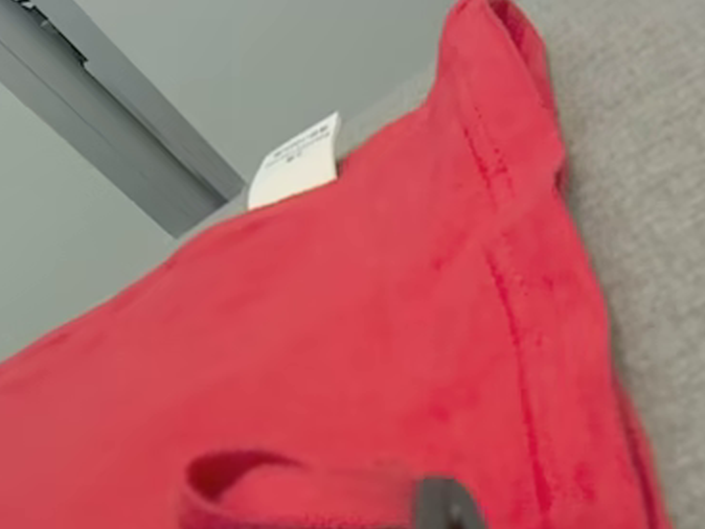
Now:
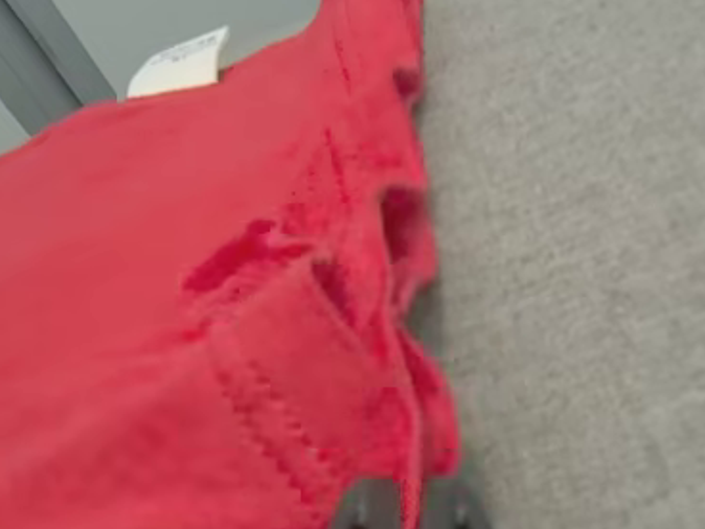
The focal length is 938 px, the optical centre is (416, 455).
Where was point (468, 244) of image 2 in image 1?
[657, 358]
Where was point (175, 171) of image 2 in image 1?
[310, 290]
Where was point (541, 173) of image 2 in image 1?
out of view
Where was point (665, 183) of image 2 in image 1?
out of view
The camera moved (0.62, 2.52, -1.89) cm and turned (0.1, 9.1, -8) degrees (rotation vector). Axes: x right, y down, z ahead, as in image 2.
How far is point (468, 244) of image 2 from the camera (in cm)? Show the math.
In image 1: (657, 358)
Lens distortion: small
Corrected for the turn = (657, 358) rotated by (-0.1, -9.1, 8) degrees = (514, 386)
Shift in y = 386 − 244 = 142 px
Pixels from centre = 386 − 455 = -69 px
Depth = (focal length × move down − pixels from centre × move ahead) ÷ shift = (938 × 2.52 − (-69) × (-1.89)) ÷ 142 = (2363.76 − 130.41) ÷ 142 = 2233.35 ÷ 142 = 15.7 cm
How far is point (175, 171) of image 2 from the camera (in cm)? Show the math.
In image 1: (310, 290)
Lens distortion: small
Corrected for the turn = (310, 290) rotated by (-0.1, -9.1, 8) degrees = (181, 263)
Shift in y = 263 − 171 = 92 px
Pixels from centre = 263 − 455 = -192 px
Depth = (focal length × move down − pixels from centre × move ahead) ÷ shift = (938 × 2.52 − (-192) × (-1.89)) ÷ 92 = (2363.76 − 362.88) ÷ 92 = 2000.88 ÷ 92 = 21.7 cm
